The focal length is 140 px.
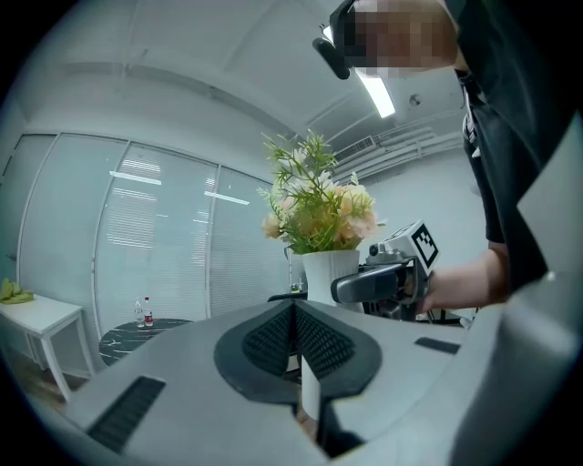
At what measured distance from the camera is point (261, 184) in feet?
5.890

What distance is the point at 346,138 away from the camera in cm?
225.4

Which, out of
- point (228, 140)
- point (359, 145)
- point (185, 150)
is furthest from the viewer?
point (359, 145)

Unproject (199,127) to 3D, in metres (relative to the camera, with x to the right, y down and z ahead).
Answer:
(-1.153, -1.307, 1.270)

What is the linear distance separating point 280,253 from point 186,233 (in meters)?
1.128

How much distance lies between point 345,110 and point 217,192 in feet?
7.585

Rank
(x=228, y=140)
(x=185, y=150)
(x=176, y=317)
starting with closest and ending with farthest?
(x=176, y=317) < (x=185, y=150) < (x=228, y=140)

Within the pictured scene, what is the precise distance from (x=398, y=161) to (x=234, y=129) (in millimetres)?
2519

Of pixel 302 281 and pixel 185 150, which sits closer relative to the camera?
pixel 185 150

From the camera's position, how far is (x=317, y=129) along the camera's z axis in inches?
82.51

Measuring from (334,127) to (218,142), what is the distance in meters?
1.958

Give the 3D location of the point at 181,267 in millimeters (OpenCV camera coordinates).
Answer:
(-1033, 327, 1072)

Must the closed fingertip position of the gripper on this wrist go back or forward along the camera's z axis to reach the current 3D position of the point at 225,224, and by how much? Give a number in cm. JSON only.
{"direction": "forward", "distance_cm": 129.4}

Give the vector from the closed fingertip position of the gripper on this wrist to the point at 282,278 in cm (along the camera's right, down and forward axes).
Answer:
(-12.6, 56.9, 166.8)

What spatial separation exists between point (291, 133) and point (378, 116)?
1600 mm

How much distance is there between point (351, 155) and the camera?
2.025 metres

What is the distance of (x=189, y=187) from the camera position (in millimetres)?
1206

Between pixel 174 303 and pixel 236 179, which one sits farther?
pixel 236 179

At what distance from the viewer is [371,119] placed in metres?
1.779

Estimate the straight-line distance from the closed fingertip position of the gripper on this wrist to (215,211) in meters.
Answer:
1.514

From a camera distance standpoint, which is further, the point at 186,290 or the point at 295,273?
the point at 295,273

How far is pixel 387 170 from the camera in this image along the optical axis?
205.9 centimetres

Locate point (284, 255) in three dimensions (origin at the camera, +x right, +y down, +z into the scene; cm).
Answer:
(-9.6, 31.3, 185.6)

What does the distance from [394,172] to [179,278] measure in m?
3.340

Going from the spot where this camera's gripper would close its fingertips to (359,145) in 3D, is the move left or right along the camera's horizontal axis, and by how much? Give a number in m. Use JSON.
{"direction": "right", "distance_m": 1.084}

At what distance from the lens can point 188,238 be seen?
114.9 cm

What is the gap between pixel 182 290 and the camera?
1.036 meters
